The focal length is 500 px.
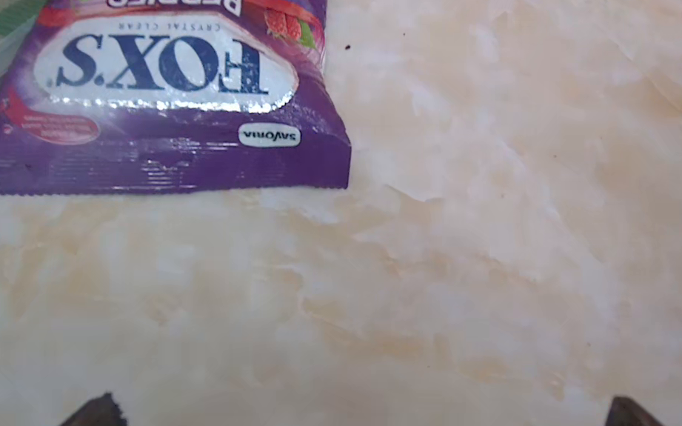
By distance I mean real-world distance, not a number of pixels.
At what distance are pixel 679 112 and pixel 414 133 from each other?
167mm

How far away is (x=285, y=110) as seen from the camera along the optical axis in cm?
18.8

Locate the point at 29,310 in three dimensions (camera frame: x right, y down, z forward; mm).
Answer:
(-100, 28, 171)

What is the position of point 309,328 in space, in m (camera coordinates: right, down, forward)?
(-0.011, 0.038, 0.188)

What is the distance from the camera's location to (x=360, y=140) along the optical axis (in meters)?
0.225

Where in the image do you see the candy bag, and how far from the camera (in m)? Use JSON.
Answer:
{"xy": [167, 49], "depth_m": 0.181}

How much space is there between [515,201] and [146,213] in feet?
0.515

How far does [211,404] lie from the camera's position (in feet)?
0.568

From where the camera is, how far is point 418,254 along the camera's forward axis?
0.682ft

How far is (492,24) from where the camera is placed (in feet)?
0.888

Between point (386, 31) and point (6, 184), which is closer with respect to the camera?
point (6, 184)

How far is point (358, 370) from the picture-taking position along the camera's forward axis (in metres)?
0.186

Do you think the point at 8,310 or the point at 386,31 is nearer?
the point at 8,310

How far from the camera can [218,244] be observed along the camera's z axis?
0.635 feet

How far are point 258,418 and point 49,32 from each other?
151 mm

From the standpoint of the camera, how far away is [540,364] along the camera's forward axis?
19.9cm

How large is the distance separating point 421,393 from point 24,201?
0.508ft
